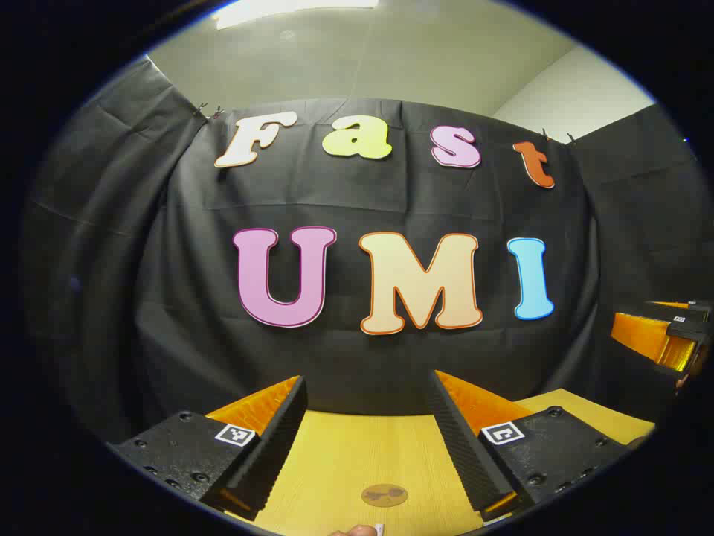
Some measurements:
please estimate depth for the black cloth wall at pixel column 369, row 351 It's roughly 0.520 metres from the lens.
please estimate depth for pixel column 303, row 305 It's roughly 0.525 metres from the lens.
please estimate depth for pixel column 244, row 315 It's roughly 0.533 metres from the lens.
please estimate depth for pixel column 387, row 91 It's roughly 1.156 metres from the lens.
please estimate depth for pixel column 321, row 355 It's roughly 0.522 metres from the lens.
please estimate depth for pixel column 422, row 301 It's roughly 0.518 metres from the lens.
